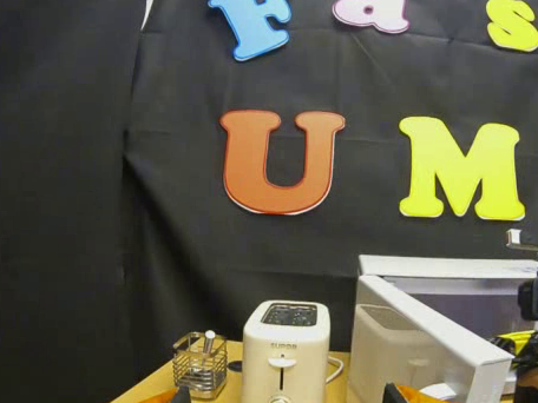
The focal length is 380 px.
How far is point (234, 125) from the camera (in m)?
0.880
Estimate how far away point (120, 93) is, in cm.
77.3
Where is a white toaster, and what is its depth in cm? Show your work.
Pixel: (284, 362)
Endpoints: (243, 358), (327, 361)
Size in pixels = √((327 - 243)² + (361 - 358)²) = 84 px
Real size ≈ 11.0 cm
Distance = focal length × real size / size in pixels = 380 × 11.0 / 84 = 49.8 cm
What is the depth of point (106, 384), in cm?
74.6
